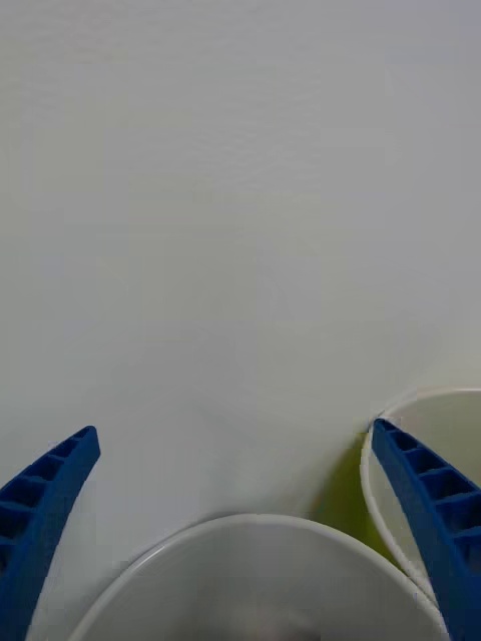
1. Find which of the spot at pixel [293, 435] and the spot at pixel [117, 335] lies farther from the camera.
the spot at pixel [293, 435]
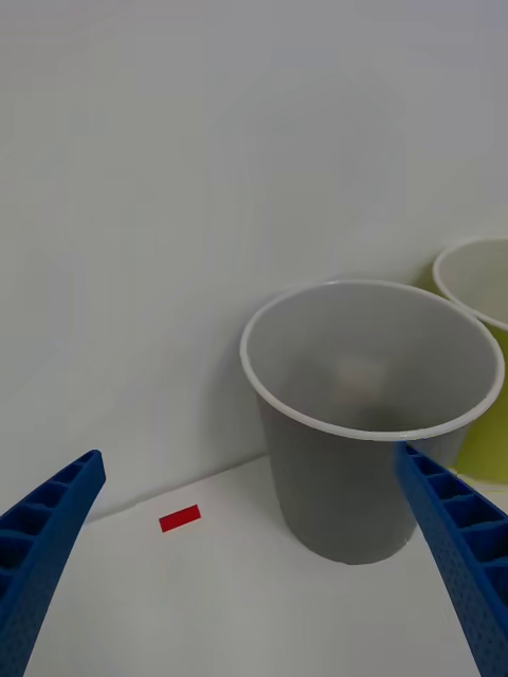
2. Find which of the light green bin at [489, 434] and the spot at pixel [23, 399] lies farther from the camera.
the light green bin at [489, 434]
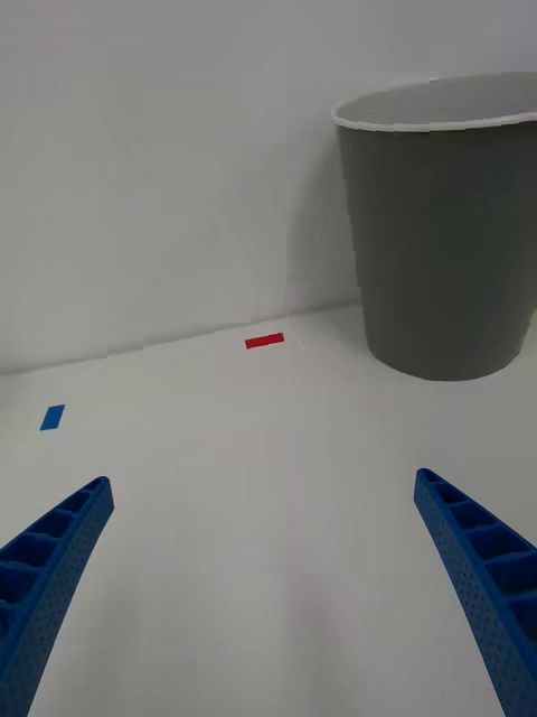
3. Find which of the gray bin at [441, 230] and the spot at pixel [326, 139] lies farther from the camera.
the spot at pixel [326, 139]
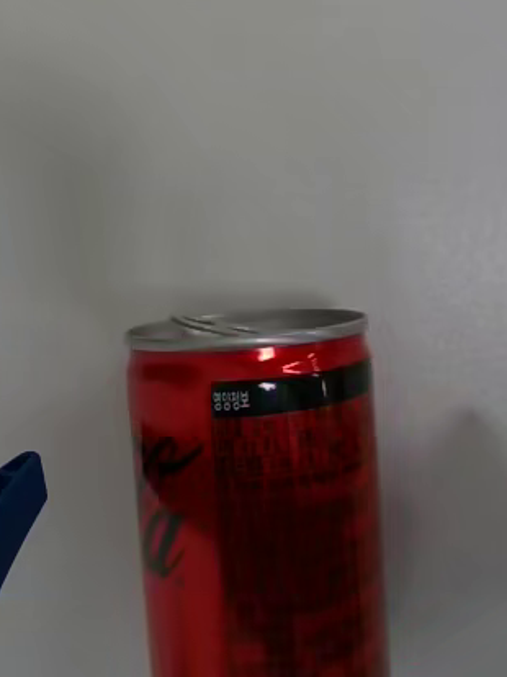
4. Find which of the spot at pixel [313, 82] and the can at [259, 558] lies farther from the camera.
the spot at pixel [313, 82]
